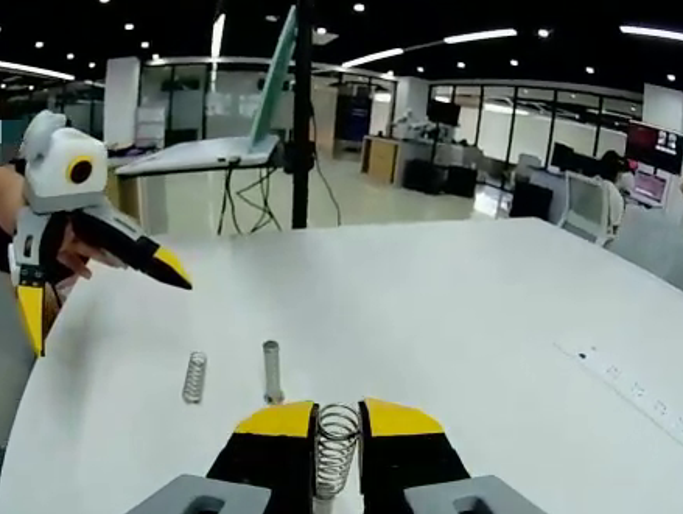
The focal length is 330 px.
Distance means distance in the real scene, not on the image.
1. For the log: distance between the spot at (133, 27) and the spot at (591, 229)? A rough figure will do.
6299 mm
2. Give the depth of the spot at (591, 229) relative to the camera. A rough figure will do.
1925 mm
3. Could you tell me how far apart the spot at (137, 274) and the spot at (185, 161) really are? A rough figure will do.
201 mm
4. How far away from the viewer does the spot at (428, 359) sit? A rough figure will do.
313 mm
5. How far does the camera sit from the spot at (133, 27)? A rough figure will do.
3421 mm
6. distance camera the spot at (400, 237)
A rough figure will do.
655 mm
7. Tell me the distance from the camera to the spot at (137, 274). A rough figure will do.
409 mm
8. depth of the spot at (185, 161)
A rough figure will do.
482 mm
